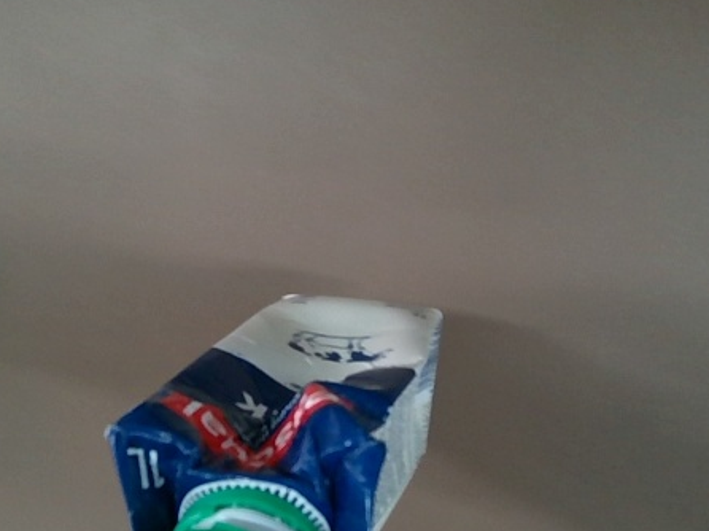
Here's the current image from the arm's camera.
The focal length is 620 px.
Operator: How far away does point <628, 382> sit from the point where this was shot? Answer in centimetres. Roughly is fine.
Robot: ~36 cm
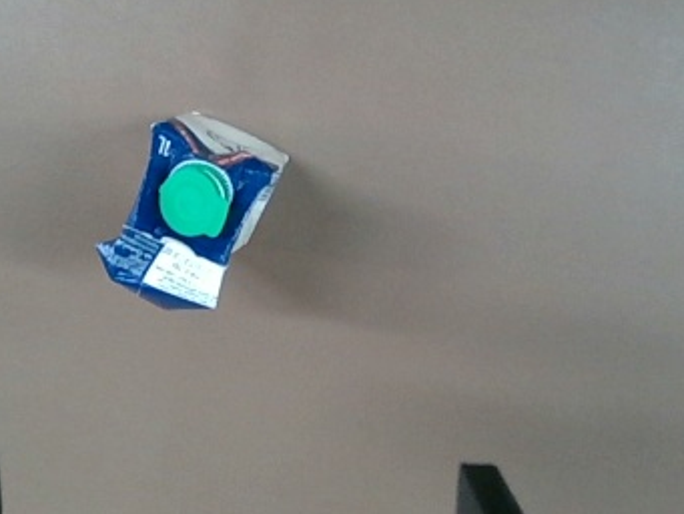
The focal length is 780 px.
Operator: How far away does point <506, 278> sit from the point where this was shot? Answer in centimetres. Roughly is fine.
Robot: ~56 cm
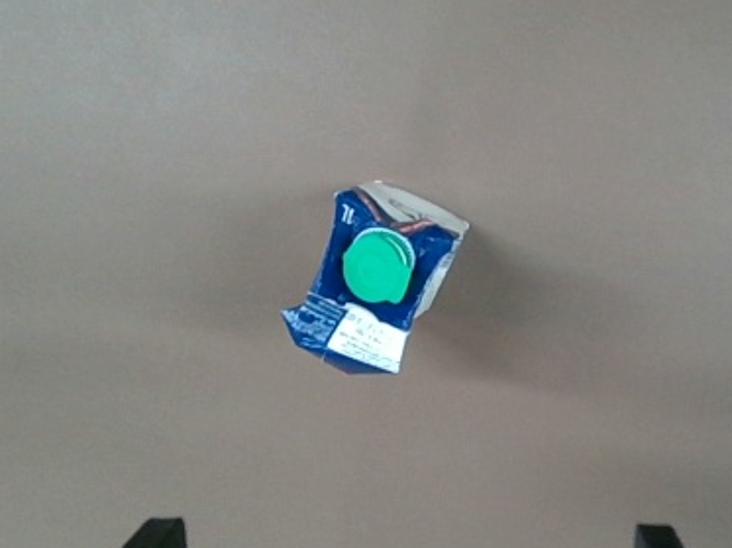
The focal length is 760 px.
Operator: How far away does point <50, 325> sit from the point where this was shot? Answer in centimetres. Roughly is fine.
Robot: ~60 cm
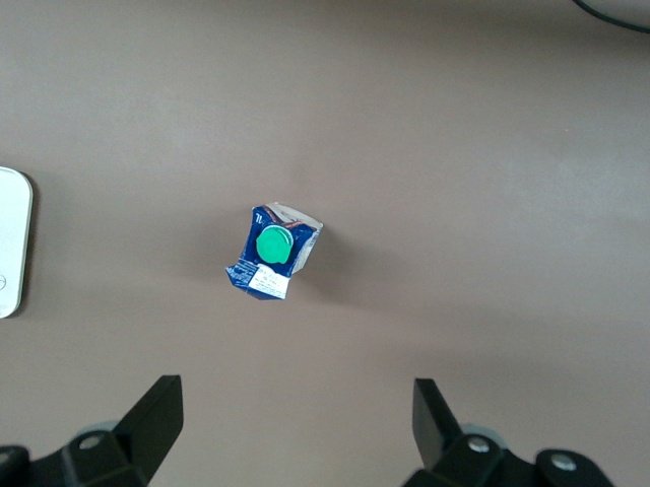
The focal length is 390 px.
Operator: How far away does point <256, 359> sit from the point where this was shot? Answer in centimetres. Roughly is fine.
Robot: ~58 cm
